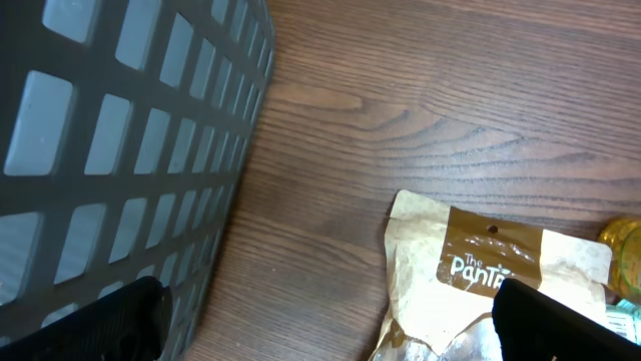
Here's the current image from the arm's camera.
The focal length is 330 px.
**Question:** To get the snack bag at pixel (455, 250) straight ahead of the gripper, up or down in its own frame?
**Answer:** down

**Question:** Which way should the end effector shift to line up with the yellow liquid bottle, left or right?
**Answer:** right

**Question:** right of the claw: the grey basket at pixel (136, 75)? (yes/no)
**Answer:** no

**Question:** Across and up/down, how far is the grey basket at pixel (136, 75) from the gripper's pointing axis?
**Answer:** left 6.4 centimetres, then up 5.6 centimetres

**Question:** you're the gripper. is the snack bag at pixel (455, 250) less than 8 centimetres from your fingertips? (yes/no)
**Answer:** no

